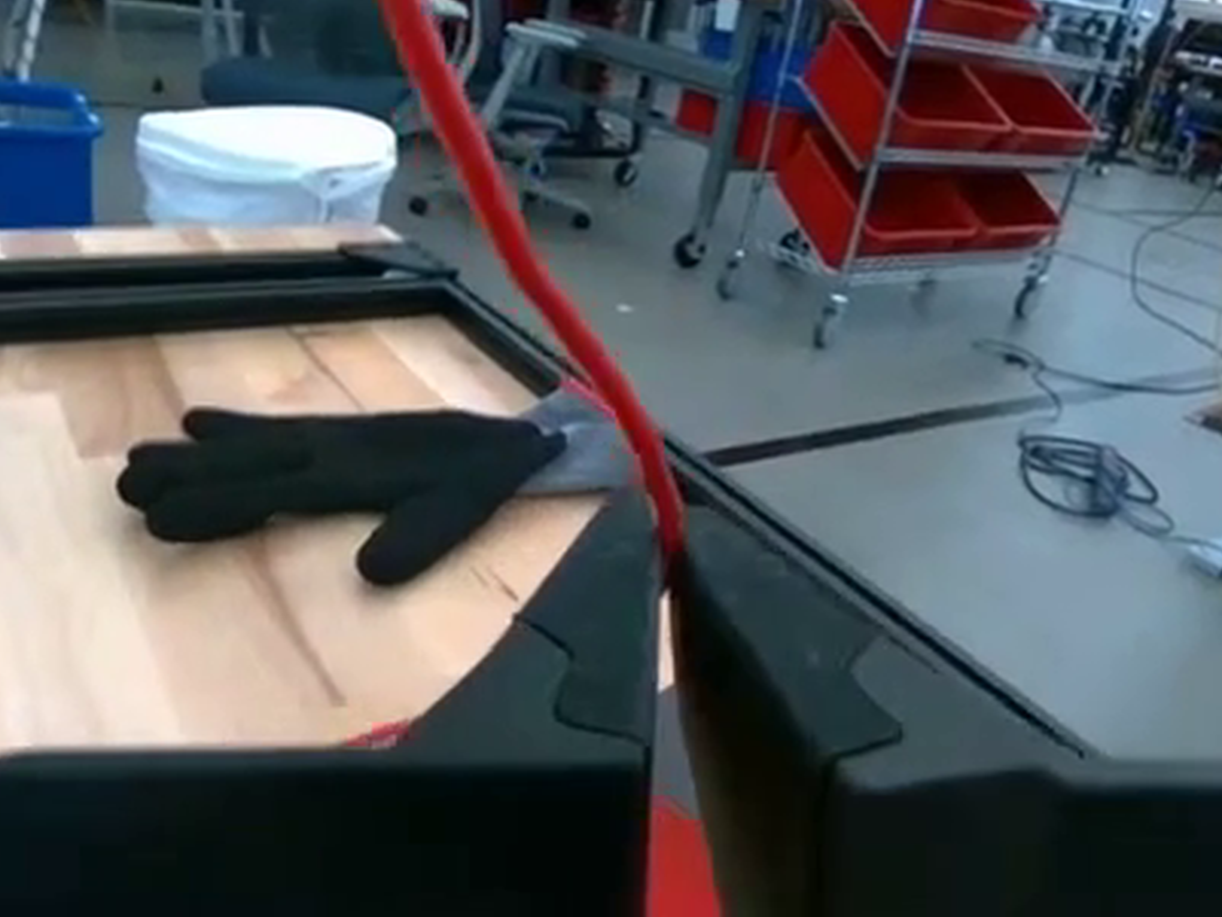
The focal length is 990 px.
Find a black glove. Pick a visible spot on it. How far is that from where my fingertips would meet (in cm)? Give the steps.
Where the fingertips would meet: at (667, 541), depth ≈ 10.9 cm
Black glove: at (339, 467), depth ≈ 40.9 cm
Forward = object depth - fingertip depth = 40.9 - 10.9 = 30.0 cm
Right of the fingertips ≈ -10.6 cm
Down from the fingertips ≈ 2.0 cm
Straight-line distance = √(forward² + right² + down²) = √(30.0² + (-10.6)² + 2.0²) = 31.9 cm
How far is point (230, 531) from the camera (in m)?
0.372
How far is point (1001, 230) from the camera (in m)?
3.299
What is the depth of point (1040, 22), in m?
3.048
